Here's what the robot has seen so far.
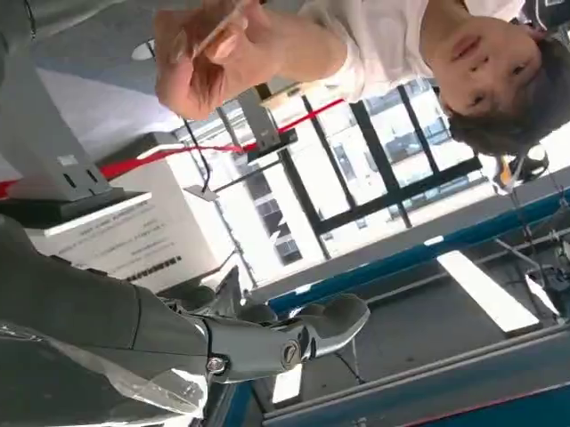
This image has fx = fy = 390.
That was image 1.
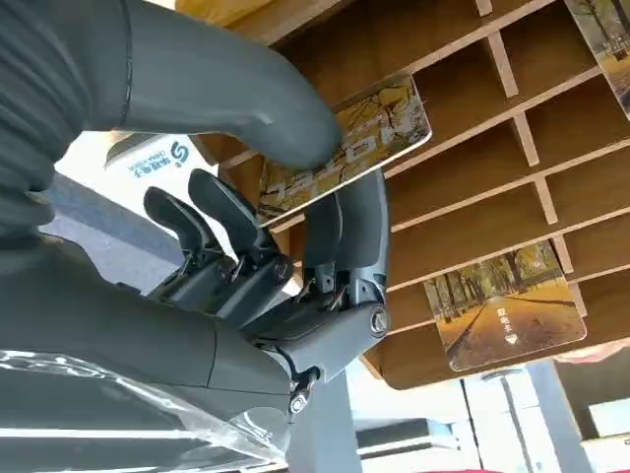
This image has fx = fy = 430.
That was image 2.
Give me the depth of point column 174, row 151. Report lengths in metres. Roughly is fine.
about 0.2 m
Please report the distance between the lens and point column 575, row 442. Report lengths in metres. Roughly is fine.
about 2.6 m
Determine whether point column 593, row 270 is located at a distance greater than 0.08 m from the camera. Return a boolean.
true
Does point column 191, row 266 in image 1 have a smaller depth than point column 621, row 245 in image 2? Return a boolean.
false
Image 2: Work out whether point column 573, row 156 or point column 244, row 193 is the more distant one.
point column 244, row 193
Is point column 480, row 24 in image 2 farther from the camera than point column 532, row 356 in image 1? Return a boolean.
false
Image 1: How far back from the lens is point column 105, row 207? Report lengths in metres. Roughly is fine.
about 1.0 m
